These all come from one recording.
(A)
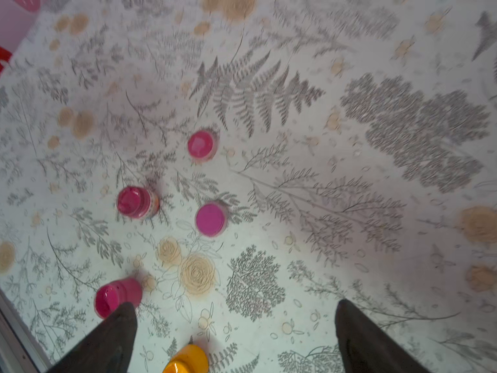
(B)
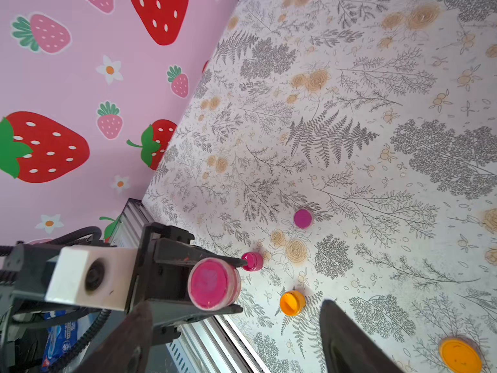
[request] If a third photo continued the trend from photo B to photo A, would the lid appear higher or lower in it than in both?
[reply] Higher
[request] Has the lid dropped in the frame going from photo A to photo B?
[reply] Yes
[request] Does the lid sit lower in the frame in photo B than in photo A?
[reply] Yes
